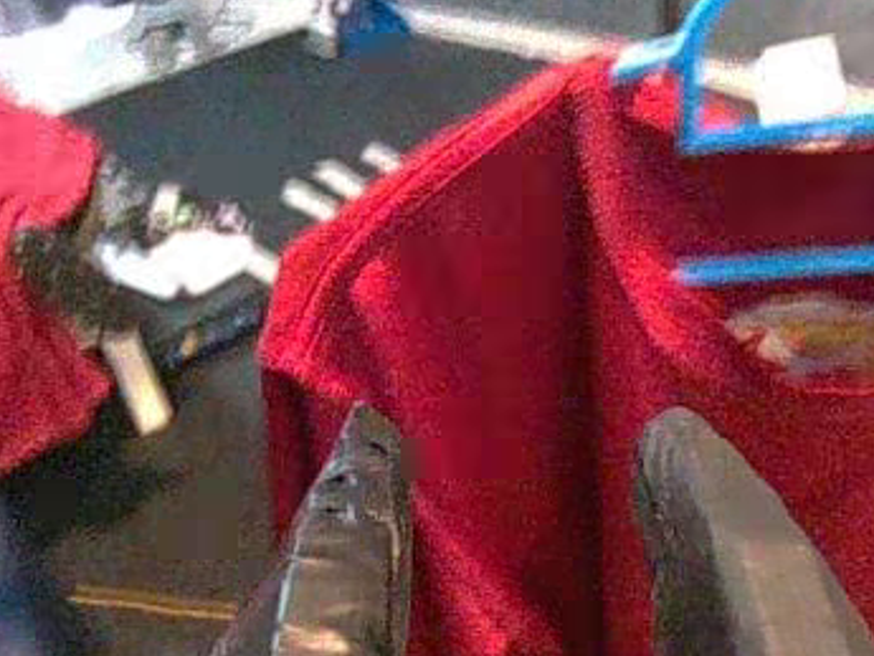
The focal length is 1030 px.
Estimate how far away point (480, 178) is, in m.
0.34
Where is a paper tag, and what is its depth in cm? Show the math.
Position in the image: (796, 72)
Edge pixels: (755, 91), (842, 72)
Apparent size = sqrt((842 - 755)^2 + (91 - 72)^2) = 89 px
Real size: about 2.9 cm
Distance from the camera = focal length * real size / apparent size = 1030 * 2.9 / 89 = 33.6 cm
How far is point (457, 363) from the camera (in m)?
0.36
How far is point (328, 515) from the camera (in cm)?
8.7
